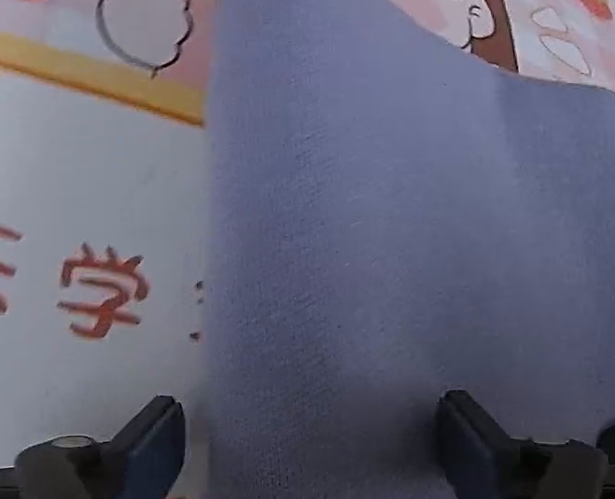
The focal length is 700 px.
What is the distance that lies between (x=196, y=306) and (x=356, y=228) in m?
0.067

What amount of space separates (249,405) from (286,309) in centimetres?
2.0

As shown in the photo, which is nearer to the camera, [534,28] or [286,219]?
[286,219]

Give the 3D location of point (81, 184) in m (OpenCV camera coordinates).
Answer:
(-0.065, -0.019, 0.193)

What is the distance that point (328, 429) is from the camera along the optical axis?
130 mm

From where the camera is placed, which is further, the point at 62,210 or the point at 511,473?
the point at 62,210

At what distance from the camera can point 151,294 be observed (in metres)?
0.190

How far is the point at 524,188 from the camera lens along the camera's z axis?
0.616 feet

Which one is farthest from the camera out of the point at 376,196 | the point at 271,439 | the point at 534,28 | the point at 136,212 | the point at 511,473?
the point at 534,28

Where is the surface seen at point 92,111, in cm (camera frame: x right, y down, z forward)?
(-6.6, -4.2, 20.5)

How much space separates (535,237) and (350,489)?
0.092m

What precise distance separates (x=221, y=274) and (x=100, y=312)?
5.7 cm

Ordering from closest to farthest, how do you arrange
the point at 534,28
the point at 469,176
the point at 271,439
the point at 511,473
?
the point at 511,473 → the point at 271,439 → the point at 469,176 → the point at 534,28

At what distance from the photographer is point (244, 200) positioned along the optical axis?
0.142m

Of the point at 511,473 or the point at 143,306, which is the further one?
the point at 143,306

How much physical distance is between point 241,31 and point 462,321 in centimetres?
8.5

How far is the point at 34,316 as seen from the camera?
0.561 feet

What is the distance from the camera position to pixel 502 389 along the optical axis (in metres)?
0.161

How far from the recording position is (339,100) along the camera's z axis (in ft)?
0.514

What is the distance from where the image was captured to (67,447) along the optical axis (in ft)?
0.316

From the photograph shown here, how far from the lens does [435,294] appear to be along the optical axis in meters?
0.154

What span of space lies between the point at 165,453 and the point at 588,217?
138mm

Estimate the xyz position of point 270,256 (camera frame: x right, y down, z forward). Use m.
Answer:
(-0.007, 0.001, 0.138)
